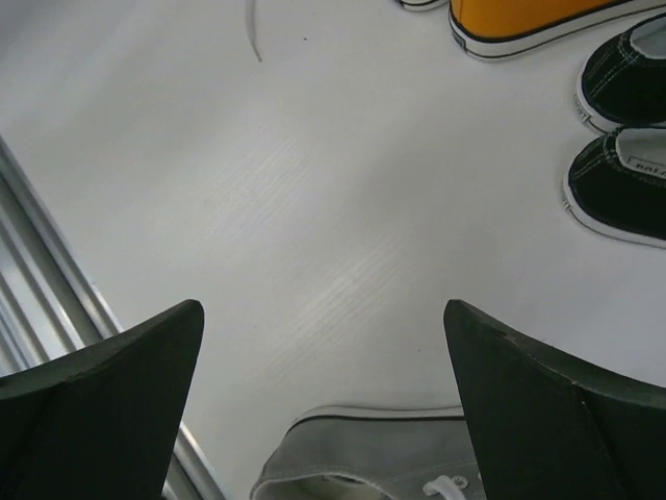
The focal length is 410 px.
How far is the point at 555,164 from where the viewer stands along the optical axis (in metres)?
0.28

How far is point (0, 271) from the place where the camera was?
41.0 cm

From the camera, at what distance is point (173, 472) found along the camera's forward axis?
1.115 ft

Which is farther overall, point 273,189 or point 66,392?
point 273,189

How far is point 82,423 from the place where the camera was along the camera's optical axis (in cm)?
7.6

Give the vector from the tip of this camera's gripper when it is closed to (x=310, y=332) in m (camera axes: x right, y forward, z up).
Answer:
(-0.014, 0.167, -0.041)

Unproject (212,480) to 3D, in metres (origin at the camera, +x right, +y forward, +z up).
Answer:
(-0.097, 0.327, -0.184)

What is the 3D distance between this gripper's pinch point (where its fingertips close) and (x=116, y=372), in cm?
7.5

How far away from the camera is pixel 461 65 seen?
0.30m

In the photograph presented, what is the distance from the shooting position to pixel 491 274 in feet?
0.94

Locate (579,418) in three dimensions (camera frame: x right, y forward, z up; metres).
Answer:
(0.042, 0.069, -0.028)

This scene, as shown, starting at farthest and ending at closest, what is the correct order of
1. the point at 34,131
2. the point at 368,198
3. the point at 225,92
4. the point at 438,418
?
the point at 34,131 → the point at 225,92 → the point at 368,198 → the point at 438,418

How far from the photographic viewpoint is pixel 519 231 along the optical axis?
28.3 centimetres

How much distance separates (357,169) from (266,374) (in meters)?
0.18

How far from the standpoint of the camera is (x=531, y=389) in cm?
8.6

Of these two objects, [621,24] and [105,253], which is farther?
[105,253]

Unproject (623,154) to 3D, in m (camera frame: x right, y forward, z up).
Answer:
(0.151, 0.208, 0.051)

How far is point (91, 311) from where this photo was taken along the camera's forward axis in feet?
1.24

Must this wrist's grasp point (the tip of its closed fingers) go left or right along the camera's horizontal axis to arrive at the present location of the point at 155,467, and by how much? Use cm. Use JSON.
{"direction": "left", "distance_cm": 4.4}

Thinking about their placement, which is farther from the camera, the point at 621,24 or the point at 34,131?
the point at 34,131

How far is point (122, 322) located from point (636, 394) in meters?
0.39

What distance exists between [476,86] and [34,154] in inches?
16.88

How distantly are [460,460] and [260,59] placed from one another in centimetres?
34.1

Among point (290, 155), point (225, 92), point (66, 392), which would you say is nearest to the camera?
point (66, 392)

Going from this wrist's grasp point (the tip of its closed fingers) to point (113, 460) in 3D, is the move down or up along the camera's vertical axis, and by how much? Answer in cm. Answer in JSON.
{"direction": "down", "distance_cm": 2.5}

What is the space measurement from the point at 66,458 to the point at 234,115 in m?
0.33

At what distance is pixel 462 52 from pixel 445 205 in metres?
0.12
